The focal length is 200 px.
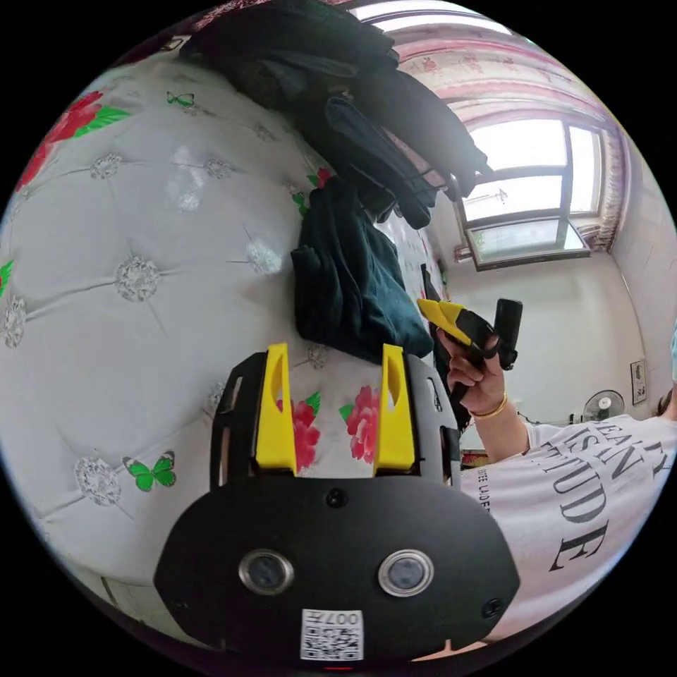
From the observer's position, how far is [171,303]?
0.334 feet

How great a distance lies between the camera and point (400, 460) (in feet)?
0.20

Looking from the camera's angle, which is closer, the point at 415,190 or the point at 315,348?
the point at 315,348

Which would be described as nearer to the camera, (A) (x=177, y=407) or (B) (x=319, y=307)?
(A) (x=177, y=407)

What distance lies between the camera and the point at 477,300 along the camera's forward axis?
1.70 metres

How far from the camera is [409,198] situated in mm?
342

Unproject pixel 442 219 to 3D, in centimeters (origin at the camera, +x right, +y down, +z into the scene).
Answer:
(90.1, -111.6, 142.5)

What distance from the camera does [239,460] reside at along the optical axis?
0.192ft

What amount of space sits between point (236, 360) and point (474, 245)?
215.9 cm

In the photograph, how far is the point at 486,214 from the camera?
1354 mm

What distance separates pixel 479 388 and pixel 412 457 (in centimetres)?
26.7

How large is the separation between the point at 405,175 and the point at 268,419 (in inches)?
17.34

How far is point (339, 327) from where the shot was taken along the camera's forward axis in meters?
0.19

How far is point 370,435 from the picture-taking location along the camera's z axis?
282 millimetres

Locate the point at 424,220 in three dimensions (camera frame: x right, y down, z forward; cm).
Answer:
(19.6, -29.3, 38.8)

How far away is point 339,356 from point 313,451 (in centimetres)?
11.5

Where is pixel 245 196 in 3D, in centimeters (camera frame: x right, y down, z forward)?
(-9.6, -14.8, 15.1)

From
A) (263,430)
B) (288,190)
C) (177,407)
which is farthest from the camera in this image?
(288,190)

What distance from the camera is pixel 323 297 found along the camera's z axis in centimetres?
18.0

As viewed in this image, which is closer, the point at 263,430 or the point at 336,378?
the point at 263,430

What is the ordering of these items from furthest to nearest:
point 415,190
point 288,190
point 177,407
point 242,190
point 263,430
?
point 415,190, point 288,190, point 242,190, point 177,407, point 263,430

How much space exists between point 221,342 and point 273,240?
0.383 feet

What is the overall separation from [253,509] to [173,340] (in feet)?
0.38
